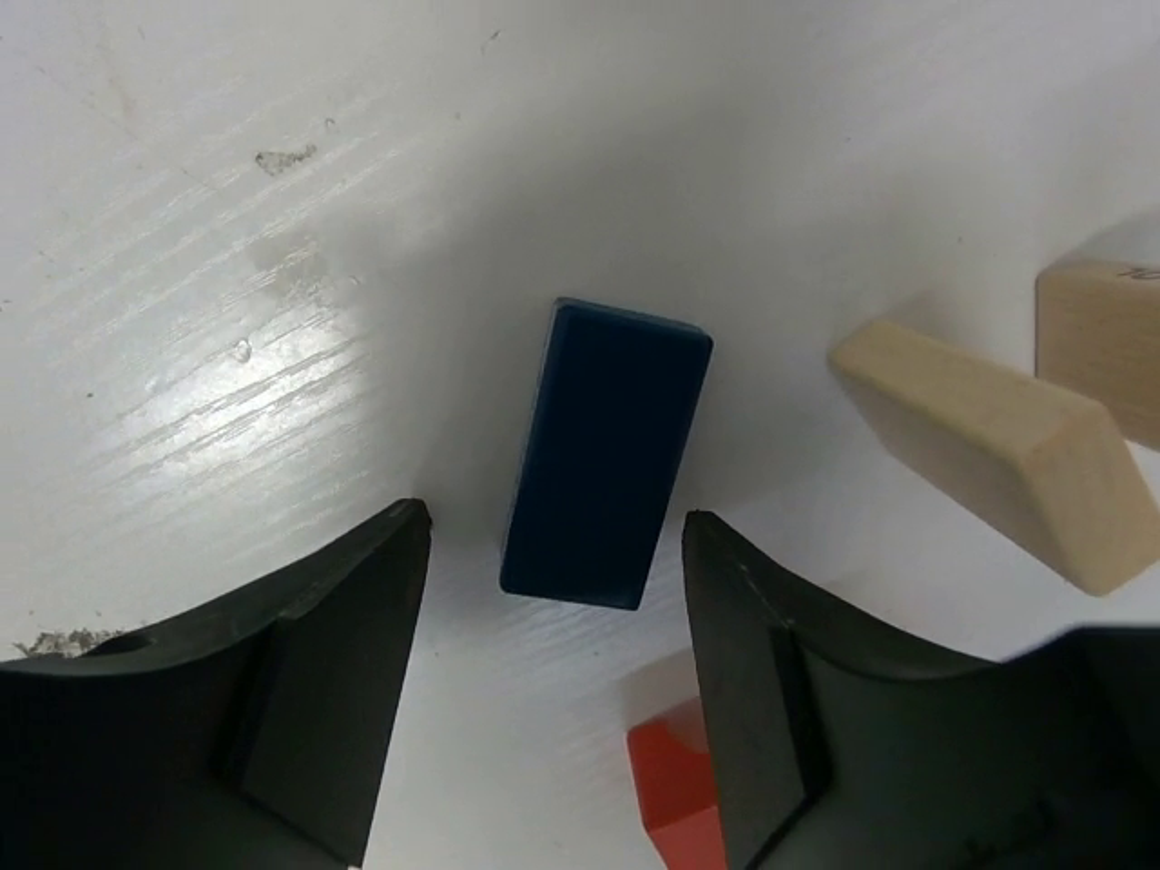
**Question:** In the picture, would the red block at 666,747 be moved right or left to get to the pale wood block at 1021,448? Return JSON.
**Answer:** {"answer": "right"}

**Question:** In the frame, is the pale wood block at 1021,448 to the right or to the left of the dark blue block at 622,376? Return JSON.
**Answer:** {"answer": "right"}

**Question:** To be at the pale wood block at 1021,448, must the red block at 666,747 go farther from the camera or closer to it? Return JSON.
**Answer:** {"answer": "closer"}

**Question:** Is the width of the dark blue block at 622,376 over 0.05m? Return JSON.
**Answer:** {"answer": false}

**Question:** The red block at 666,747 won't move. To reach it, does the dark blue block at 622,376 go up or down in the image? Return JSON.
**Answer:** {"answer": "down"}

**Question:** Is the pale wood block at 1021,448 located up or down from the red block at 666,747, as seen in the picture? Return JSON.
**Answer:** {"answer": "up"}

